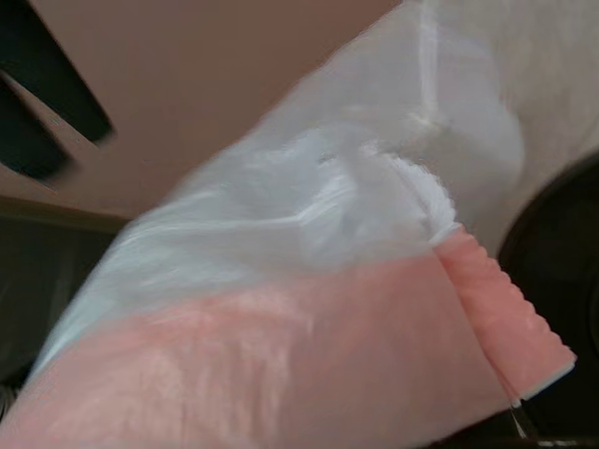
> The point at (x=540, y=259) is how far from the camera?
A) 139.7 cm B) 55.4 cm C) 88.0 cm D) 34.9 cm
D) 34.9 cm
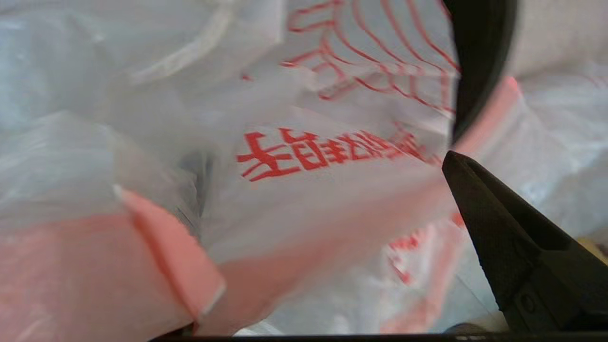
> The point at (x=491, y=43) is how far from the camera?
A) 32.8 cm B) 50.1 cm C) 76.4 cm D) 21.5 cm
D) 21.5 cm
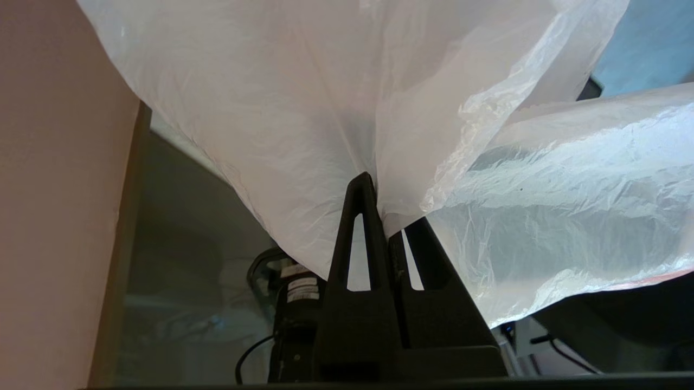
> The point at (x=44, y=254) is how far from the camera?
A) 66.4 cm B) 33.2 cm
B) 33.2 cm
